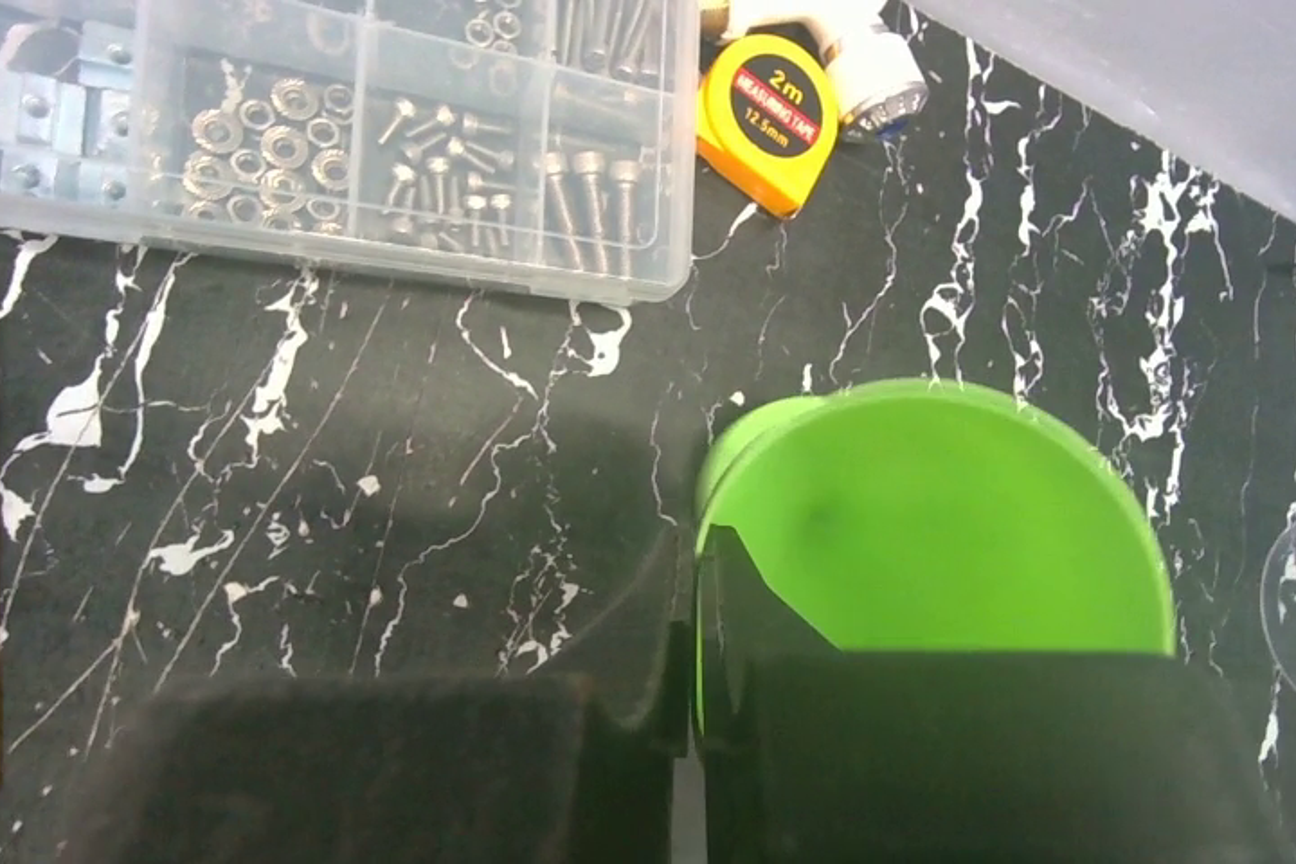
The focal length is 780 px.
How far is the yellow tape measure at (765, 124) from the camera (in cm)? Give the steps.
True size: about 5.8 cm
Endpoints: (725, 175), (816, 61)
Size in pixels = sqrt((816 - 725)^2 + (175 - 61)^2) = 146 px
Distance from the camera = focal length * true size / size in pixels = 780 * 5.8 / 146 = 31.0 cm
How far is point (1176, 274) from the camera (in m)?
0.42
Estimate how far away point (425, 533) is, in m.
0.26
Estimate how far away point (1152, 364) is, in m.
0.41
